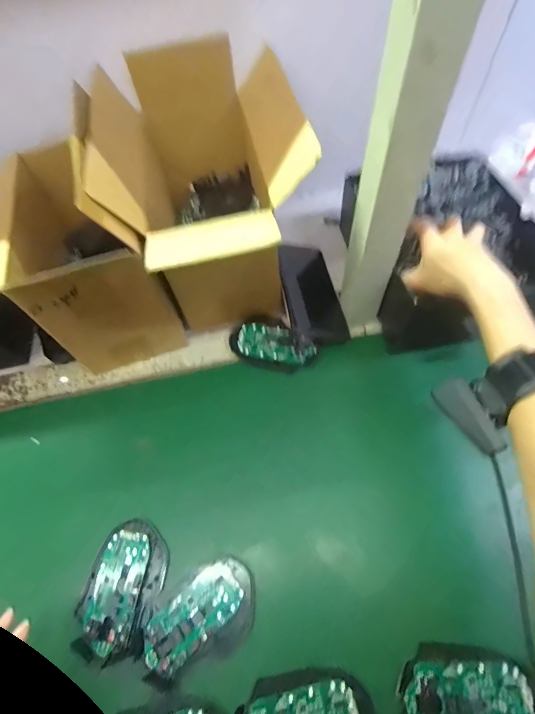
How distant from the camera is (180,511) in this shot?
0.545 meters

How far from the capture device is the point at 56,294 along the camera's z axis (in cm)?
35.0

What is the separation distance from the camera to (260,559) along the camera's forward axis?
512 mm

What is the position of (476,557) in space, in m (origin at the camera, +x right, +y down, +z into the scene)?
(0.214, 0.205, 0.370)

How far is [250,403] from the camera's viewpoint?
1.863 feet

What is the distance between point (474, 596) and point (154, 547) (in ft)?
1.064

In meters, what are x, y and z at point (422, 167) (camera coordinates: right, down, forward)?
(0.118, -0.145, 0.276)

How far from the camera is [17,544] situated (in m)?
0.475

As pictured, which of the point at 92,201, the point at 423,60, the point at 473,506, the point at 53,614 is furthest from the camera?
the point at 53,614

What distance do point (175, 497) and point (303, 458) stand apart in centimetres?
20.4

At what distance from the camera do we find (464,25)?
202 mm

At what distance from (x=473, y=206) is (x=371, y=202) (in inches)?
9.90

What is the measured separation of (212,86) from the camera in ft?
1.505

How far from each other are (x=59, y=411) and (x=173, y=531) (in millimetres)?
238

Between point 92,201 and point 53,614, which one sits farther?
point 53,614

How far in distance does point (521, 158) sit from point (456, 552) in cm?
58.5

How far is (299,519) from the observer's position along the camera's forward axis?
0.519 meters

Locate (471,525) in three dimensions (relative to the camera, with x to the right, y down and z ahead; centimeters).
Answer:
(22.0, 18.2, 39.0)

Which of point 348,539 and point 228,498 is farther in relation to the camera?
point 228,498

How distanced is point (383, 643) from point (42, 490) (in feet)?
1.518

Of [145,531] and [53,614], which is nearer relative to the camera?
[145,531]

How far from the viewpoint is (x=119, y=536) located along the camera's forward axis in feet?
1.246

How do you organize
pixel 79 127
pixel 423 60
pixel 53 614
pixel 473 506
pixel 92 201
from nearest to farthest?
pixel 423 60, pixel 92 201, pixel 79 127, pixel 473 506, pixel 53 614
